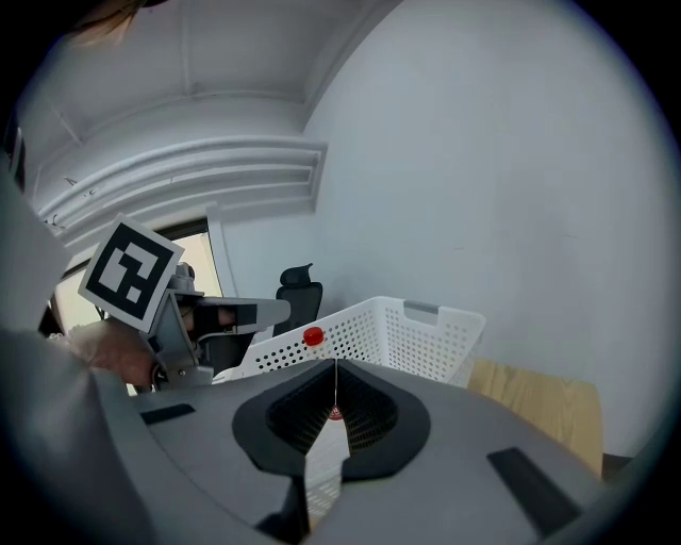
Operator: How far back from the lens is point column 266, row 163?
Robot: 1.161 m
Operator: How far back from the lens is point column 259, row 184?
Robot: 1.343 m
Operator: How far back from the lens is point column 255, row 155?
Robot: 1.029 m
Operator: How far back from the lens is point column 404, row 285?
Robot: 0.926 m
Operator: How far back from the lens is point column 256, row 166?
Robot: 1.219 m
Operator: How far back from the lens is point column 304, row 150?
Robot: 1.188 m
Operator: Work out how far point column 464, row 343 is from the camera's viewpoint.
Robot: 0.227 m
Operator: Any idea how far point column 404, row 285 is from point column 266, row 163?
Robot: 1.485 m
